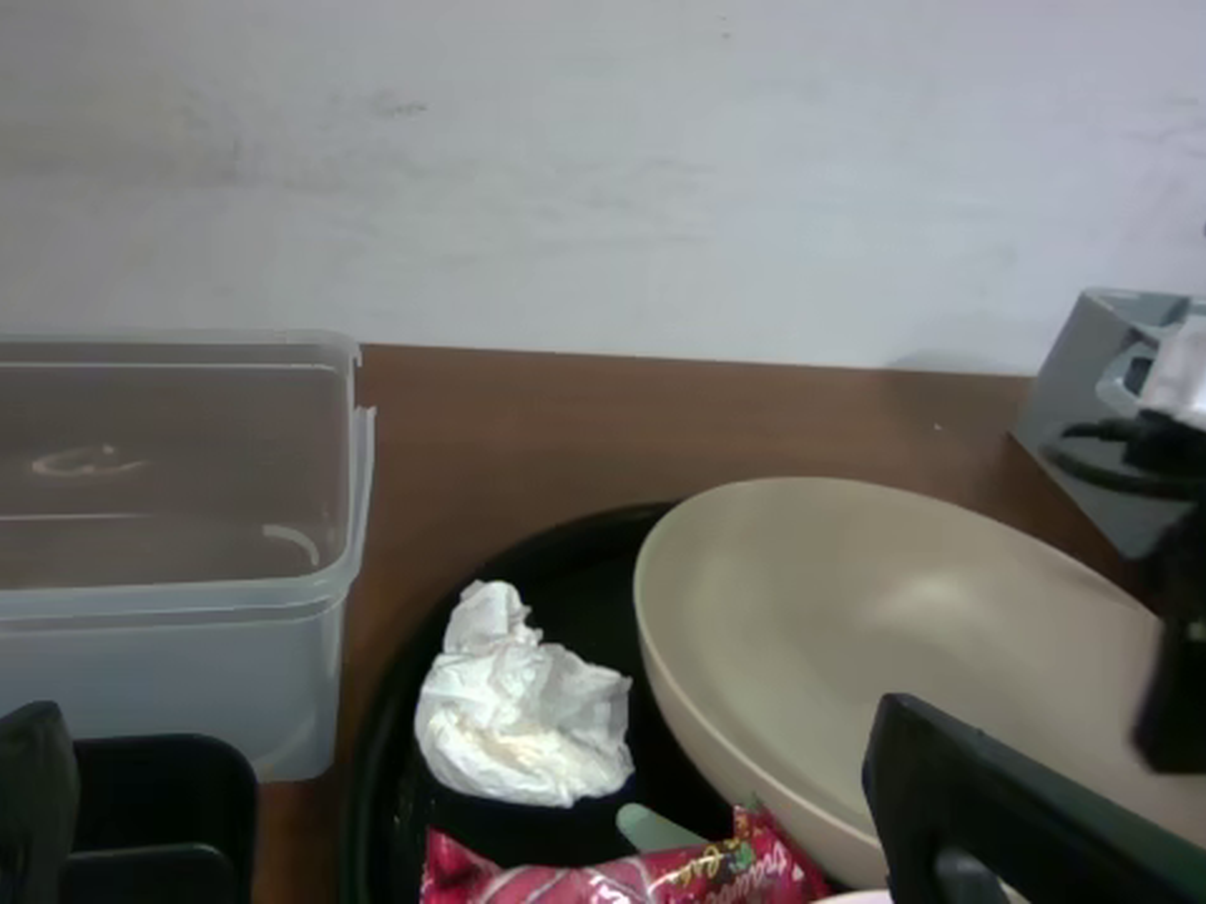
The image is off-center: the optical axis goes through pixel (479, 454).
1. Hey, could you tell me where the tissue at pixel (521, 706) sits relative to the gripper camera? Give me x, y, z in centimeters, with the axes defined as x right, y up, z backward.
(1.3, -9.0, -28.9)
